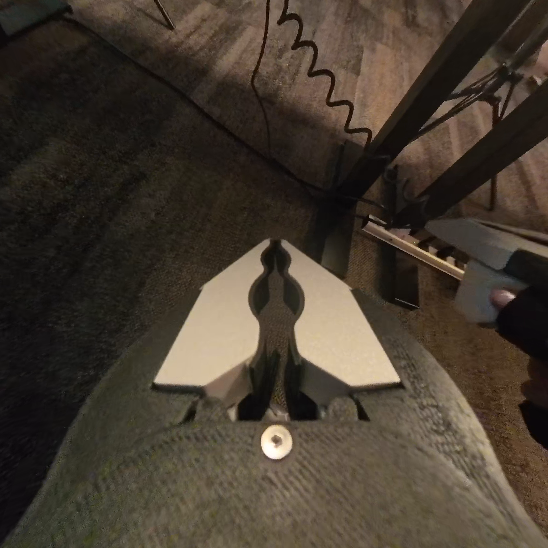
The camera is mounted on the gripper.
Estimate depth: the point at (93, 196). It's 59.5 centimetres away.
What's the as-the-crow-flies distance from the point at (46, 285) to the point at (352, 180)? 73.6 centimetres
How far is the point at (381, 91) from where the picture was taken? 119.4 centimetres or so.
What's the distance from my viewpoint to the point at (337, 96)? Roughly 106.2 centimetres.
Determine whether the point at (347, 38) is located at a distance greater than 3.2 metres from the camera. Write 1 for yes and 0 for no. 0
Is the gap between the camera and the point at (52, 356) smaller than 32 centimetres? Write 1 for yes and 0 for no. 0
